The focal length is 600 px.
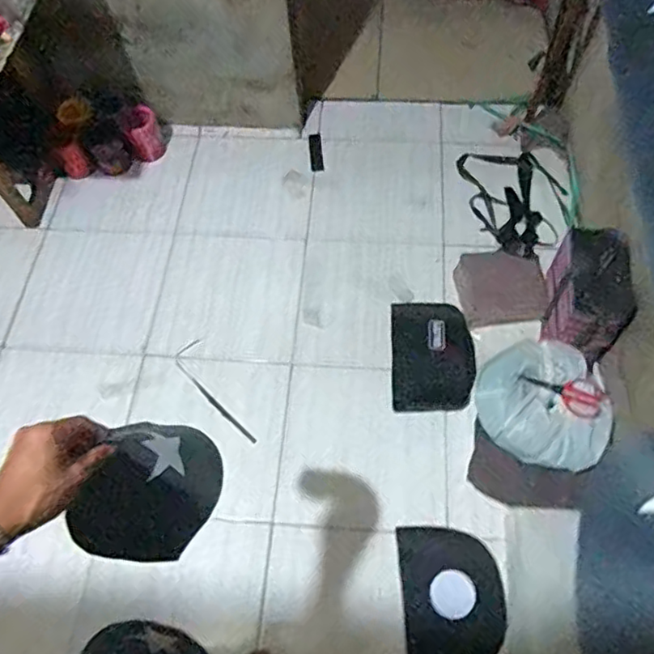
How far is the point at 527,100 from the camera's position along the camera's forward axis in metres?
2.02

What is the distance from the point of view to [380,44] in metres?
2.26

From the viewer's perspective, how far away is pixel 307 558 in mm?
1443

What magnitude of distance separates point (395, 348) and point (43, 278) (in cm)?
111.1

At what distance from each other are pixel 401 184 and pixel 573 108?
1.927 feet

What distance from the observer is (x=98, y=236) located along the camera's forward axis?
1.95 meters

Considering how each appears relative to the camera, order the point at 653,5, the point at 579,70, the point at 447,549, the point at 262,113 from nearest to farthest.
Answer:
the point at 653,5 → the point at 447,549 → the point at 579,70 → the point at 262,113

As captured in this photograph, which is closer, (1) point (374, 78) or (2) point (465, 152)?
(2) point (465, 152)

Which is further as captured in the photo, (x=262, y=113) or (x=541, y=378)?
(x=262, y=113)

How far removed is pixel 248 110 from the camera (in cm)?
202.9

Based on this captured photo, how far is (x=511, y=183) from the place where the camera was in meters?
1.90

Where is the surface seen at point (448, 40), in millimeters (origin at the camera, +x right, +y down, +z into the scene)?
(461, -1083, 2233)

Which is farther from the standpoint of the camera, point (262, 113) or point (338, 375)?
point (262, 113)

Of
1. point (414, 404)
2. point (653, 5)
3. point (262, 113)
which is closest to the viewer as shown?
point (653, 5)

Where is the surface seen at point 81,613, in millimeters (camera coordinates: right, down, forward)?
(-541, 631, 1358)

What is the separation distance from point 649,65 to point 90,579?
5.111ft

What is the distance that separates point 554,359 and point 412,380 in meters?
0.36

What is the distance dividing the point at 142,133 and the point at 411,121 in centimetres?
92.7

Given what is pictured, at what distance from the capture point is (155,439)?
0.68 meters

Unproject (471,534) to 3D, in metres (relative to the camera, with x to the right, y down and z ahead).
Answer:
(0.338, 0.485, 1.431)

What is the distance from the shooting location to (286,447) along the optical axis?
1600mm

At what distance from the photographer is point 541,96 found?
1916mm

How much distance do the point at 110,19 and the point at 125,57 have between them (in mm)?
126
